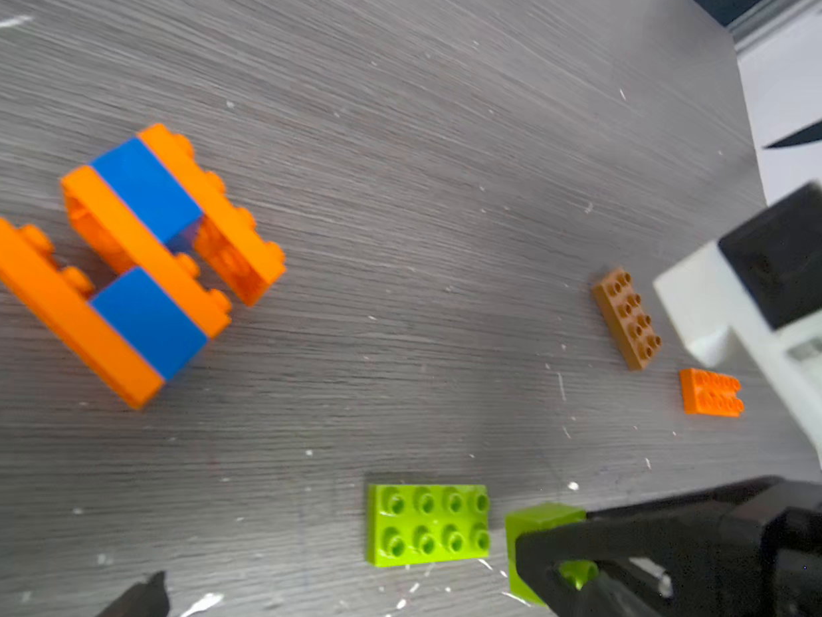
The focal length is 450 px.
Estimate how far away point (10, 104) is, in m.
0.162
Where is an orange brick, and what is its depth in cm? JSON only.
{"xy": [640, 344], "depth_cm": 31.4}
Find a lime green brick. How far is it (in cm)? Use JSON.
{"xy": [427, 524], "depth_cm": 20.2}
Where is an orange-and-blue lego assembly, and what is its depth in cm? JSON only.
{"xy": [148, 208], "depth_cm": 14.9}
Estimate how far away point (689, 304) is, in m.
0.133
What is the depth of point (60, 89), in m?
0.172
